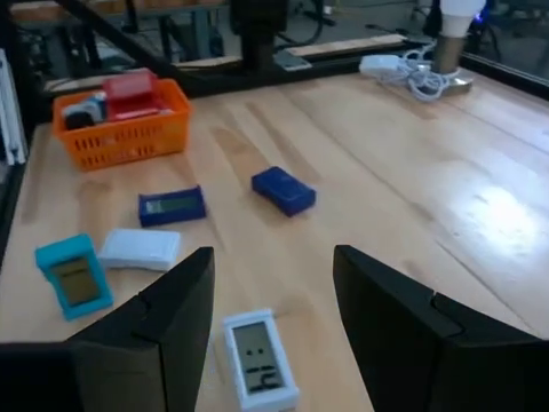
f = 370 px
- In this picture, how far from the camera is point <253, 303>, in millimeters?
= 281
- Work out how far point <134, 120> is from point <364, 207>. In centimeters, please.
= 25.9
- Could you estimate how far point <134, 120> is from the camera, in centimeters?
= 39.8
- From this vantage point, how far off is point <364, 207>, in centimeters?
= 37.4
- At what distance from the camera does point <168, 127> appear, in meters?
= 0.422
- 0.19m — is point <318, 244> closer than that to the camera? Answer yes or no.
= no
